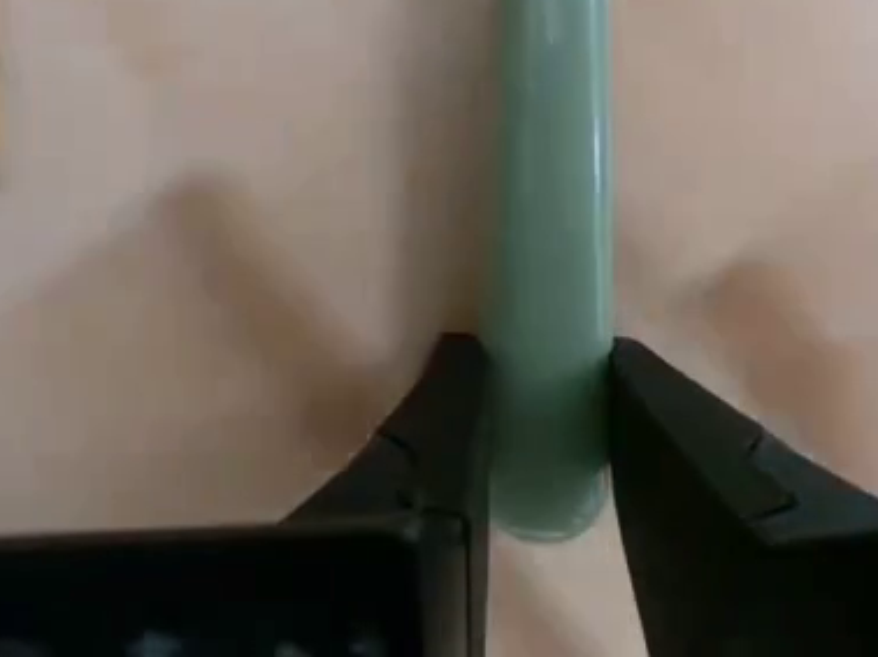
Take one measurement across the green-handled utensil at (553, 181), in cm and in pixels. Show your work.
True size ~ 1.3 cm
Opposite edges: (502, 181), (609, 181)
Size in pixels = 609 - 502 = 107 px
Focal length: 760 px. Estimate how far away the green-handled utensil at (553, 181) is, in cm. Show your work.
Depth = focal length * true size / size in pixels = 760 * 1.3 / 107 = 9.2 cm
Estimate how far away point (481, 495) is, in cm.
7.2
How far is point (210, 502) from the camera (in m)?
0.099
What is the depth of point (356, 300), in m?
0.098
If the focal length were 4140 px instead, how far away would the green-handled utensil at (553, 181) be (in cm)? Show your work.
Depth = focal length * true size / size in pixels = 4140 * 1.3 / 107 = 50.3 cm
